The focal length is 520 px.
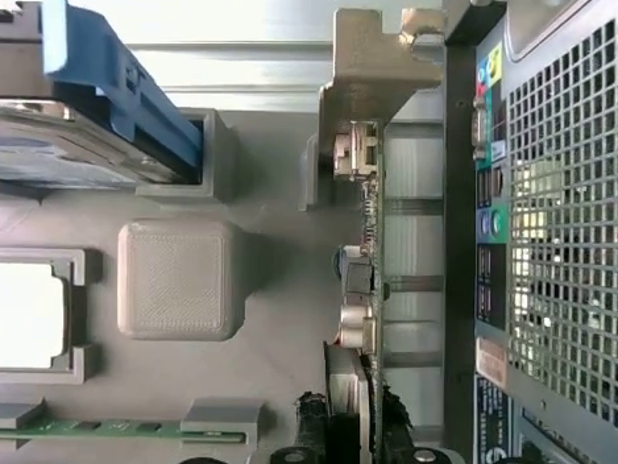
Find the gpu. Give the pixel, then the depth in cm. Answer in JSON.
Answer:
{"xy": [349, 392], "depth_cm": 14.0}

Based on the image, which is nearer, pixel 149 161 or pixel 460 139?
pixel 149 161

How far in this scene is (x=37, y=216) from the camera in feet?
0.861

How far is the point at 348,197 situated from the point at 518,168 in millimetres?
87

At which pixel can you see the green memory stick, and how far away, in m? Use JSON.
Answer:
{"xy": [106, 430], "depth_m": 0.243}

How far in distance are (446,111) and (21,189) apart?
207 millimetres

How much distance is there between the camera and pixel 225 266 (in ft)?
0.407

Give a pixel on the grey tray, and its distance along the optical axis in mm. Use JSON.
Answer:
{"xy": [277, 175], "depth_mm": 266}

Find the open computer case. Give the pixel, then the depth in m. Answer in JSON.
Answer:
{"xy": [579, 228], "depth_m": 0.158}

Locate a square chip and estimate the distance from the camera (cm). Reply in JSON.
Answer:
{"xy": [23, 314], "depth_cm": 24.6}

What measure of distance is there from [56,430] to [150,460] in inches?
1.92

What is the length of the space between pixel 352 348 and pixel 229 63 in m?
0.176

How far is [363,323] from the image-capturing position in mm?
155

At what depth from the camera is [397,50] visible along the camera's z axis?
0.377 feet

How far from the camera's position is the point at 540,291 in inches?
7.32

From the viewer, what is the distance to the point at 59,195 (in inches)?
10.34

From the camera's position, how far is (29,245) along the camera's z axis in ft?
0.858

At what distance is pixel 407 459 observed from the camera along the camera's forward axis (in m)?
0.105

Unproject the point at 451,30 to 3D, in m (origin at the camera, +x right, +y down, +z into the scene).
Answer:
(0.068, -0.096, 0.250)

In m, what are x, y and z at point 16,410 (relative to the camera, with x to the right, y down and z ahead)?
(-0.140, 0.086, 0.247)

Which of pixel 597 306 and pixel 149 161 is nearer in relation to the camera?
pixel 597 306

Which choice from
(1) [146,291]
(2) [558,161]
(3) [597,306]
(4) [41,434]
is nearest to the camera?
(1) [146,291]

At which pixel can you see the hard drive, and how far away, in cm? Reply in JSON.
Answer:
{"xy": [25, 148], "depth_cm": 15.8}
